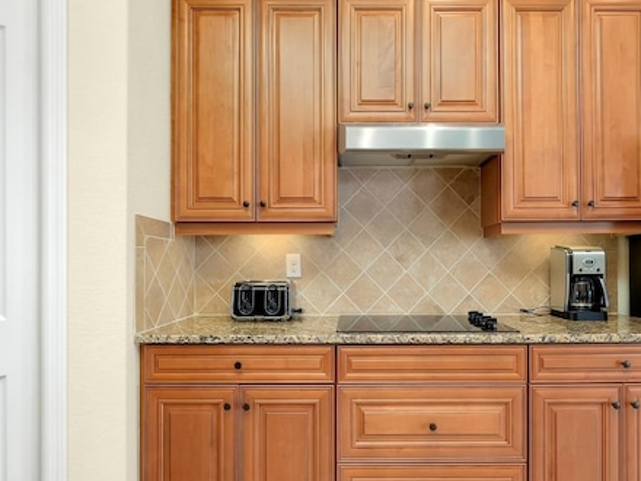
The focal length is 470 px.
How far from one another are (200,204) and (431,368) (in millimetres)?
1256

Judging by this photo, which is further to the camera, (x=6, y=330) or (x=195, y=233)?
(x=195, y=233)

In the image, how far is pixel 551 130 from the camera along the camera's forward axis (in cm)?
210

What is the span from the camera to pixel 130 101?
6.09 ft

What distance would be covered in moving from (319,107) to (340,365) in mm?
1154

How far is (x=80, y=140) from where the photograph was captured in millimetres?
1790

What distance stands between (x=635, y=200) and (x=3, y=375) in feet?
8.62

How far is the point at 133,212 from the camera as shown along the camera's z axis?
1.86m

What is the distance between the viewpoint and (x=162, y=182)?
2.15 m

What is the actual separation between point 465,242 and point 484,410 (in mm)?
963

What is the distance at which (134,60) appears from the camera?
1.91 meters

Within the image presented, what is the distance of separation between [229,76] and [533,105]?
4.57ft

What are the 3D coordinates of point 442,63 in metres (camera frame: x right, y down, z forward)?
(0.56, -0.80, 2.16)

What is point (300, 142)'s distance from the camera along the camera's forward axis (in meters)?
2.19

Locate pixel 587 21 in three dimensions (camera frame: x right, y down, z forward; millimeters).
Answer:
(1221, -997, 2113)

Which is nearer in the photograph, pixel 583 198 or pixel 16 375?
pixel 16 375

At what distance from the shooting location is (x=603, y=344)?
5.78ft

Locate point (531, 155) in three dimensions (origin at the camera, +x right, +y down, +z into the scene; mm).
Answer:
(967, -389, 2109)

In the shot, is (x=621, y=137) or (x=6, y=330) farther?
(x=621, y=137)

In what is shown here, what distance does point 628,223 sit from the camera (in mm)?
2102

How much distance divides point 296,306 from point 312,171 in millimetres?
747
